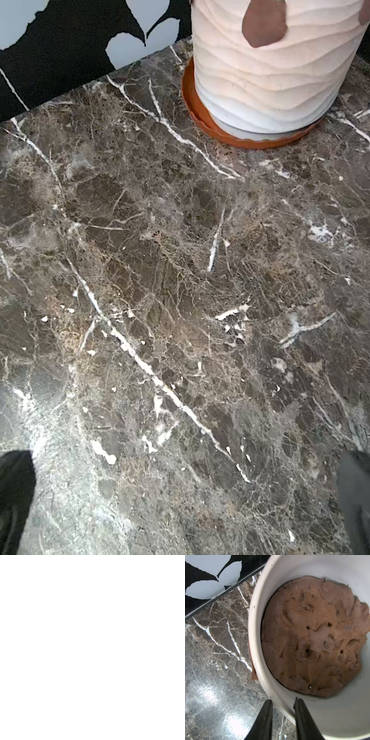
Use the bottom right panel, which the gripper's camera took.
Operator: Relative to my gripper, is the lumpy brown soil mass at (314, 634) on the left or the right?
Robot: It's right for the lumpy brown soil mass at (314, 634).
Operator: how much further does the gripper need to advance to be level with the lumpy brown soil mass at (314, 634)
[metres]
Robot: Still 0.081 m.
